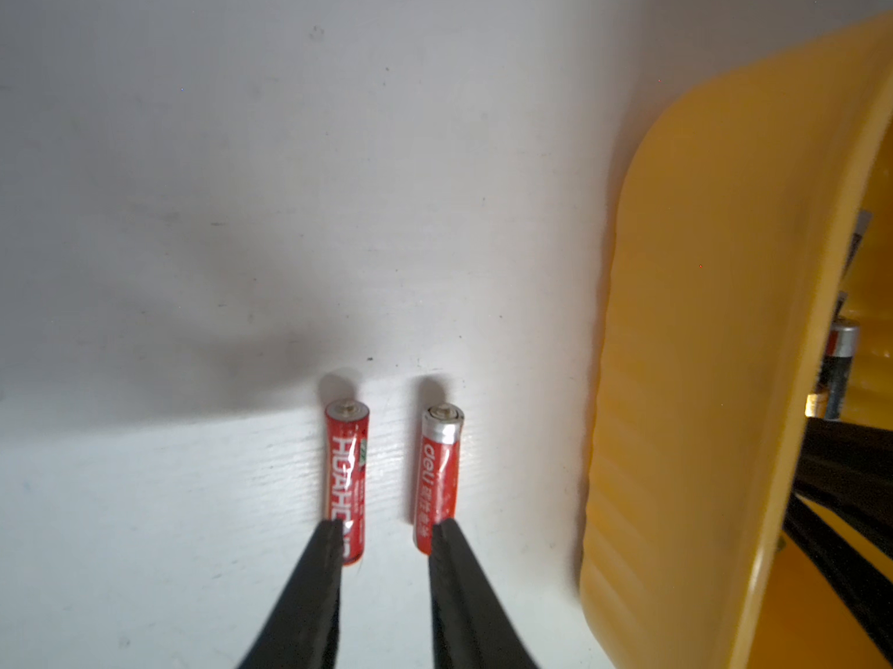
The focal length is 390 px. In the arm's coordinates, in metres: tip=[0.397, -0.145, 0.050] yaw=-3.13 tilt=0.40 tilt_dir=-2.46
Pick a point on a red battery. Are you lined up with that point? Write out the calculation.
Red battery: at (346, 413)
Spot straight below the gripper: (366, 478)
Error right in the image ≈ -0.005 m
Error up in the image ≈ 0.019 m
Image right, in the arm's axes = (cos(yaw), sin(yaw)) = (cos(-3.13), sin(-3.13)) = (-1.000, -0.012)
Image up, in the arm's axes = (-sin(yaw), cos(yaw)) = (0.012, -1.000)
Move = error right × image right + error up × image up = -0.005 × (-1.000, -0.012) + 0.019 × (0.012, -1.000) = (0.005, -0.019) m
New position = tip + move = (0.397, -0.145) + (0.005, -0.019) = (0.402, -0.164) m
Length of the move = √(0.005² + (-0.019)²) = 0.01965 m
Lined up (within 0.02 m)? 0.01965 < 0.02, so yes
